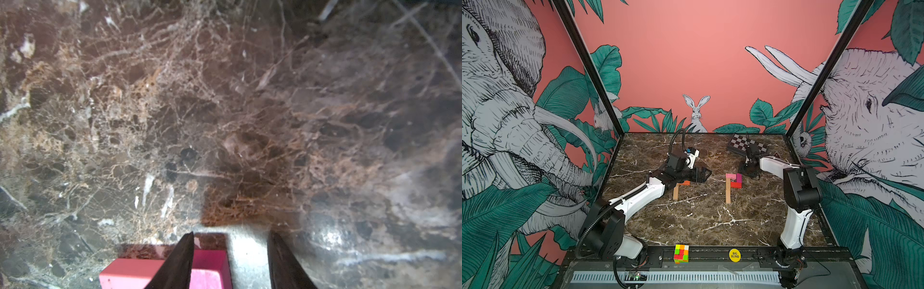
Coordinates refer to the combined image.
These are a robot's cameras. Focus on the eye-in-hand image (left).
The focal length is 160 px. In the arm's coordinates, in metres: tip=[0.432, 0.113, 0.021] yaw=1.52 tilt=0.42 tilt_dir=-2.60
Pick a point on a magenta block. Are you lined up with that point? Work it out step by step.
Magenta block: pixel (212, 264)
Spot straight below the gripper: (232, 233)
Offset right in the picture ≈ -0.010 m
Offset up in the picture ≈ -0.015 m
Picture right, in the arm's axes = (cos(yaw), sin(yaw)) = (cos(1.52), sin(1.52)) = (0.051, 0.999)
Picture up, in the arm's axes = (-sin(yaw), cos(yaw)) = (-0.999, 0.051)
Move = offset right * picture right + offset up * picture up = -0.010 * (0.051, 0.999) + (-0.015) * (-0.999, 0.051) = (0.014, -0.011) m
New position = tip + move = (0.432, 0.113) + (0.014, -0.011) = (0.446, 0.102) m
Distance to move = sqrt(0.014^2 + (-0.011)^2) = 0.018 m
Lined up (within 0.02 m)? 0.018 < 0.02, so yes
